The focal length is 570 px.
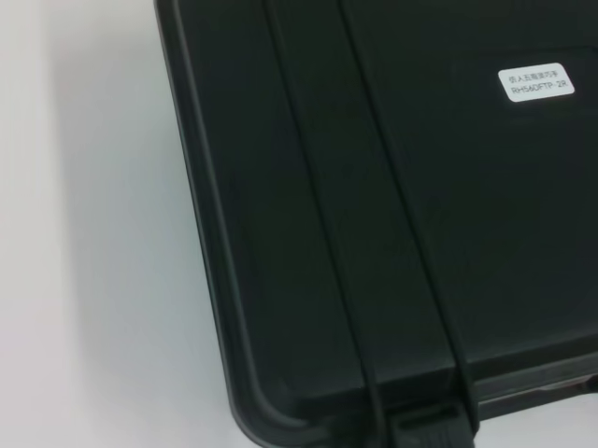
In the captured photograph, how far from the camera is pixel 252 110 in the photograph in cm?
19.9

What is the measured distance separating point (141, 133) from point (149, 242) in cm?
6.5

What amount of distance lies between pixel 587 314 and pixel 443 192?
0.058 m

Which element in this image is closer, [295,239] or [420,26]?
[295,239]

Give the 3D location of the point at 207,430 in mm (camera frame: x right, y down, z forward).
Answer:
(-42, 94, 270)

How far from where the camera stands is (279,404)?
165 mm

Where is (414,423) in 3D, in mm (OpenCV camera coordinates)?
(33, 54, 163)

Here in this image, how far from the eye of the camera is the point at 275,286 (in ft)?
0.569

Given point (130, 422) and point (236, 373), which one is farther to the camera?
point (130, 422)

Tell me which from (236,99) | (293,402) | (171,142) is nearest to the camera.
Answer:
(293,402)

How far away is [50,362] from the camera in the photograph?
271mm

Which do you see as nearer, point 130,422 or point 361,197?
point 361,197

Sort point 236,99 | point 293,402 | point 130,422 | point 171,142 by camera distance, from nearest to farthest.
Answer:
point 293,402
point 236,99
point 130,422
point 171,142

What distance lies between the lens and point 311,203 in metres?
0.186

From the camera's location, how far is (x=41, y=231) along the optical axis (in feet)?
0.968

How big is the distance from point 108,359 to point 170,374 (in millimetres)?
30

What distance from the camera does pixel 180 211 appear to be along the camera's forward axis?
0.313 m

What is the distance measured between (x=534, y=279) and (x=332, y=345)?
70 millimetres

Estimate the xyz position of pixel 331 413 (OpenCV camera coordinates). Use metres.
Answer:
(0.010, 0.053, 0.166)

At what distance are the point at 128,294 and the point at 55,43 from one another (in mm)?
160

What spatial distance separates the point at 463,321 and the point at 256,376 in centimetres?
6.4

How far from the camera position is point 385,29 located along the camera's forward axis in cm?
21.9

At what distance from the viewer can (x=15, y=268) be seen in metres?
0.285
